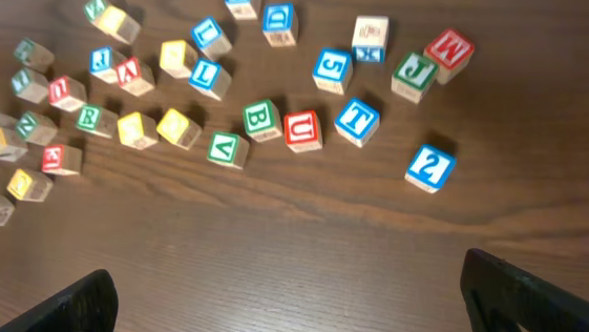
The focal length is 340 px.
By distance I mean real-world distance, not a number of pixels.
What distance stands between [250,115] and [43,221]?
0.309 m

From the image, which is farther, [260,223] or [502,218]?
[260,223]

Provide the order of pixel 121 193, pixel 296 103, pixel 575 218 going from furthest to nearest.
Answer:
pixel 121 193 > pixel 296 103 > pixel 575 218

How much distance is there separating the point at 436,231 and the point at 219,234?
208 mm

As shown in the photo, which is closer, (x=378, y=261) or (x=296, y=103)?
(x=378, y=261)

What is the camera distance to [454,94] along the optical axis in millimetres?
323

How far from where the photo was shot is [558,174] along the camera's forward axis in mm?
291

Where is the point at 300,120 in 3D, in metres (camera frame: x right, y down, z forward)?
(0.006, -0.043, 0.322)

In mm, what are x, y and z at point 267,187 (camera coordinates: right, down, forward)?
(-28, 22, 350)

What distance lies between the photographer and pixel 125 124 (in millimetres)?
371

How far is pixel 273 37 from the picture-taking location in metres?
0.359

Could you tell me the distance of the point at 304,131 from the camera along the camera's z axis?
319 millimetres

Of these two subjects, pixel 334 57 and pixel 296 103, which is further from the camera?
pixel 296 103

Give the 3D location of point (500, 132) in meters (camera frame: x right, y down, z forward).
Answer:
(0.181, -0.029, 0.307)

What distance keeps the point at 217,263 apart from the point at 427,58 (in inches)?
11.00

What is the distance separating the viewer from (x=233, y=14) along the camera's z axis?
15.30 inches

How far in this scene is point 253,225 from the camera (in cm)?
34.6

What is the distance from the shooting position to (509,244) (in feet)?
0.951

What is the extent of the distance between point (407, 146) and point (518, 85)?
0.356 feet

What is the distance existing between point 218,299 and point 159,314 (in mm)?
72

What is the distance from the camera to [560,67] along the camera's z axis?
1.005 feet

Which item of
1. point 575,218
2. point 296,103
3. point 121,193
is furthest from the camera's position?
point 121,193

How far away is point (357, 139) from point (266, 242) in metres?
0.134
